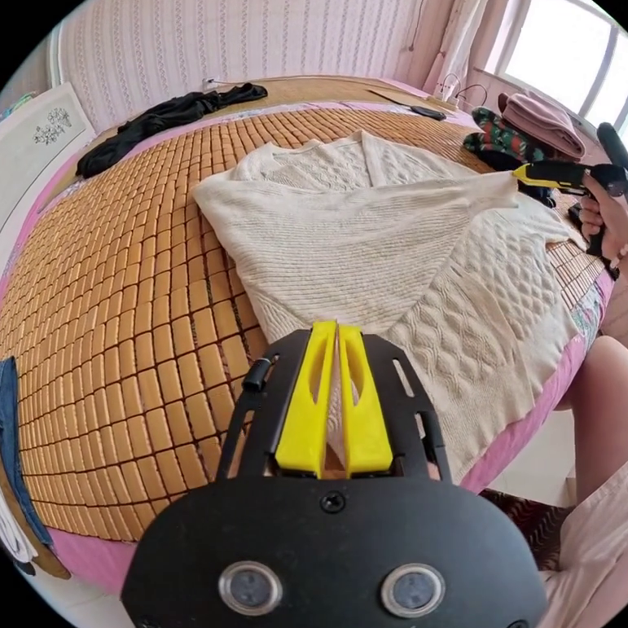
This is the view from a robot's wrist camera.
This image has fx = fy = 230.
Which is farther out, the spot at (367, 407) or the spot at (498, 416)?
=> The spot at (498, 416).
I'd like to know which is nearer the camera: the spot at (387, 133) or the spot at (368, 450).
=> The spot at (368, 450).
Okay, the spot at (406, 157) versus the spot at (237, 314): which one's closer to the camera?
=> The spot at (237, 314).
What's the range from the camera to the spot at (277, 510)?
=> 4.3 cm.
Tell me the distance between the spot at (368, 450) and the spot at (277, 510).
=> 3.2 cm.
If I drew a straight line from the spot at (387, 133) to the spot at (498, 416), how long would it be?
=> 68.2 cm.
